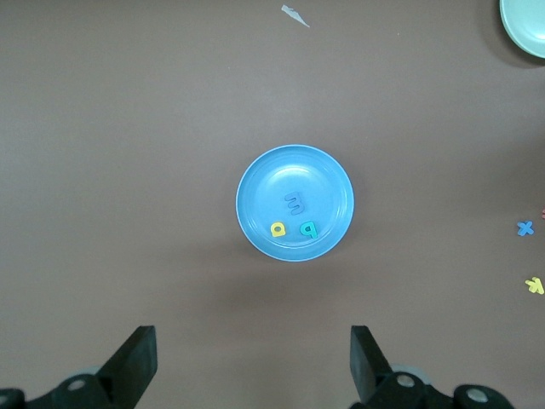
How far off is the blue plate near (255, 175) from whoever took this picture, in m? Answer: It's about 0.558m away.
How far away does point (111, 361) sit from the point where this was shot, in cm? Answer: 11.7cm, roughly.
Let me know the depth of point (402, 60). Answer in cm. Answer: Roughly 54.9cm from the viewpoint.
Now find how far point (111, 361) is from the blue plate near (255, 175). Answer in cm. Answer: Close to 45.5cm.
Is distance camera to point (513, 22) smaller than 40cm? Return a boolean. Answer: false
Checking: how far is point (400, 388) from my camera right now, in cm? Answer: The camera is 10.0cm from point (400, 388).
